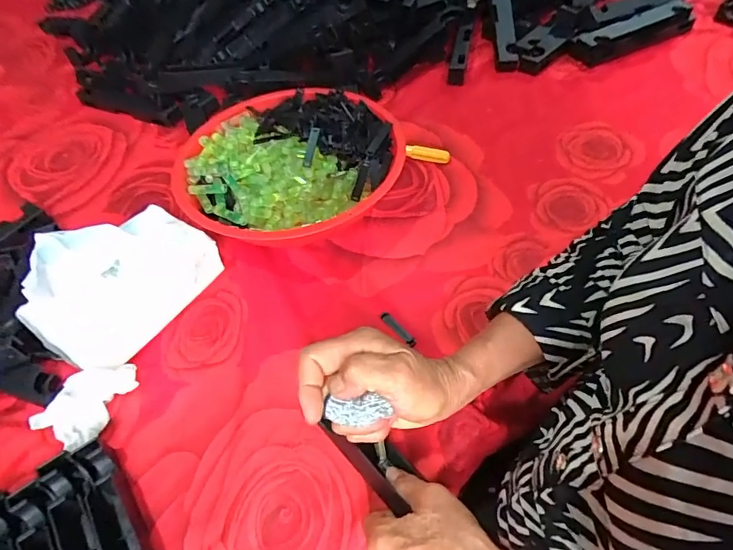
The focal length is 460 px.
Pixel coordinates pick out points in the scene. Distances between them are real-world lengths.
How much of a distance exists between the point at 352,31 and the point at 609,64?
39.1 cm

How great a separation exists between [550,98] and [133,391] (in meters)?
0.646

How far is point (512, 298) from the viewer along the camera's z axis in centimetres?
36.8

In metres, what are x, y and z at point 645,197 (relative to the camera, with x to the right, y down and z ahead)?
(0.198, -0.055, 0.328)

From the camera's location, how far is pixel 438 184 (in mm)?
579

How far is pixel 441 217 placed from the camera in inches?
20.86

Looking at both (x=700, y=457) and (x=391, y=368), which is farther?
(x=391, y=368)

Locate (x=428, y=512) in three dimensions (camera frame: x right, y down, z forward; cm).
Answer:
(3.9, 14.9, 28.9)

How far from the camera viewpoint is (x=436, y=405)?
302mm

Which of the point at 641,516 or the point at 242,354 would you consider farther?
the point at 242,354

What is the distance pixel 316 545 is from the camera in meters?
0.339

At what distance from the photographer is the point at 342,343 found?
1.012 ft

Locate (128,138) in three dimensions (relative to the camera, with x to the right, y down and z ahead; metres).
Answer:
(-0.361, -0.208, 0.703)

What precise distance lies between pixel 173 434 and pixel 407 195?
35.3 centimetres

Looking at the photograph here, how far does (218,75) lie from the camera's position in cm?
67.5

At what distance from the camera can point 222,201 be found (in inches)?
19.79

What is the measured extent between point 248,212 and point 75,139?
405 millimetres

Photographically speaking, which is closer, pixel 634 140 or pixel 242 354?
pixel 242 354

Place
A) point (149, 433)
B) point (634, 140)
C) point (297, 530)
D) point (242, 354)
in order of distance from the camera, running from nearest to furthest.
point (297, 530) < point (149, 433) < point (242, 354) < point (634, 140)

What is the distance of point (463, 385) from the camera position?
0.321m

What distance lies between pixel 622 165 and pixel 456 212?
22.5 cm

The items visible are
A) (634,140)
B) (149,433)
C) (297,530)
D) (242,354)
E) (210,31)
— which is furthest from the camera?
(210,31)

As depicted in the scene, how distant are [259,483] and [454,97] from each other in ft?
1.917
